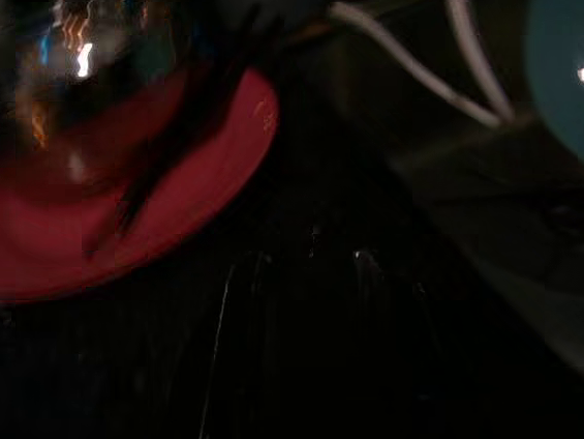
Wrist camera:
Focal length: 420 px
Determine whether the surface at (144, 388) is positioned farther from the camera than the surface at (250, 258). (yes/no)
Yes
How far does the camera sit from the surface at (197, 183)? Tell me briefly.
9.2 inches.
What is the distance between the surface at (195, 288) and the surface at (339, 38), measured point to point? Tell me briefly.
That's roughly 11.7 inches.
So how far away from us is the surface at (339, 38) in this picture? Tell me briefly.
15.5 inches, roughly.
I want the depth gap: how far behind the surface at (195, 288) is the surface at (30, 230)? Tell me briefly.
Something like 1.5 inches.
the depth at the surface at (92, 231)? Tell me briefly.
Somewhere near 8.8 inches.
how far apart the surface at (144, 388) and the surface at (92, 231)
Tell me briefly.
Somewhere around 3.9 inches.
